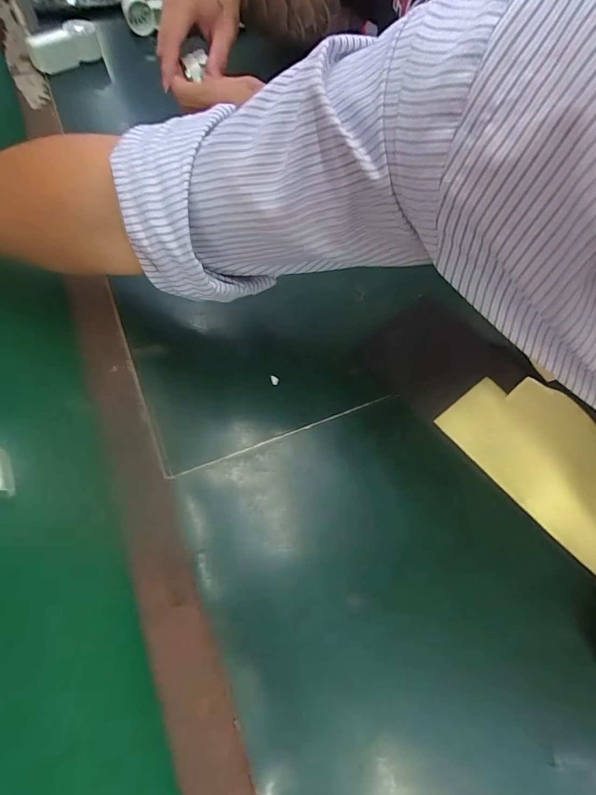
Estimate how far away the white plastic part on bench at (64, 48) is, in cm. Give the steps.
Edge pixels: (29, 57), (98, 36)
Real span: about 9.6 cm
Span in the image = sqrt((98 - 29)^2 + (57 - 36)^2) = 72 px
Focal length: about 410 px
Depth = focal length * real span / span in the image = 410 * 9.6 / 72 = 54.7 cm
